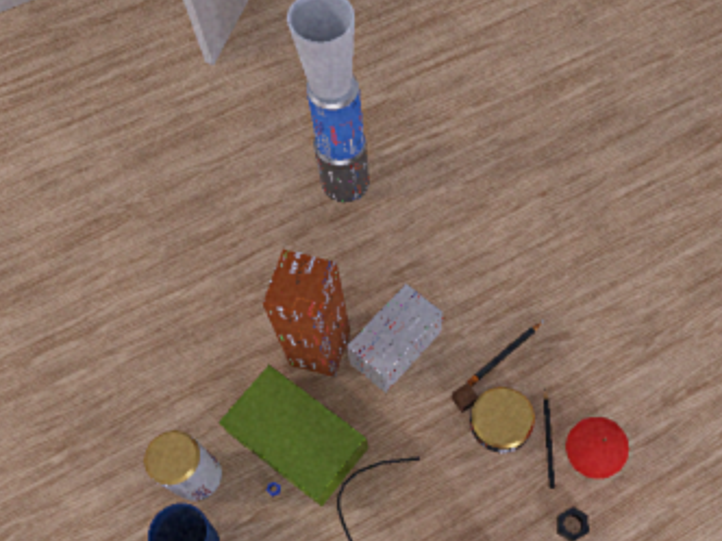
**Question:** Let me check the distance from the can at pixel x=501, y=420 to the cup at pixel x=325, y=57. Measure in centimetres.
**Answer:** In the real scene, the can at pixel x=501, y=420 and the cup at pixel x=325, y=57 are separated by 50 cm, point to point.

**Question:** Answer this for the image: the spot at pixel x=118, y=294 closer to the camera than the spot at pixel x=338, y=309? (yes/no)
**Answer:** No

**Question:** How far off is the can at pixel x=501, y=420 from whoever took this picture? Measure in centimetres.
**Answer:** The depth at the can at pixel x=501, y=420 is 102 cm.

**Question:** How far do you reckon the spot at pixel x=338, y=309 is from the spot at pixel x=314, y=68? Measure in centimetres.
**Answer:** The estimated distance from the spot at pixel x=314, y=68 to the spot at pixel x=338, y=309 is 29 cm.

